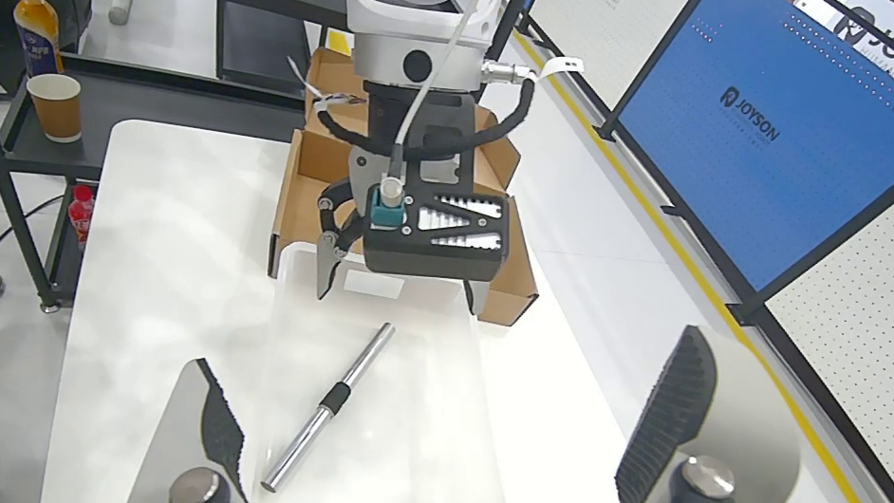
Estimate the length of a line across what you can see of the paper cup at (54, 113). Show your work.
Actual span ≈ 10.4 cm
Opposite edges: (53, 74), (55, 141)
Span in the image = √((55 - 53)² + (141 - 74)²) = 67 px
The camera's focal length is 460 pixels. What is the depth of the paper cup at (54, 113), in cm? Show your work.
Depth = focal length × actual span / span in the image = 460 × 10.4 / 67 = 71.4 cm
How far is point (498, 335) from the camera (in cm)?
57.8
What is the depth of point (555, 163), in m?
2.193
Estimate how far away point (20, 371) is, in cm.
97.7
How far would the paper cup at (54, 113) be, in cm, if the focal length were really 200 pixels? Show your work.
Depth = focal length × actual span / span in the image = 200 × 10.4 / 67 = 31.0 cm
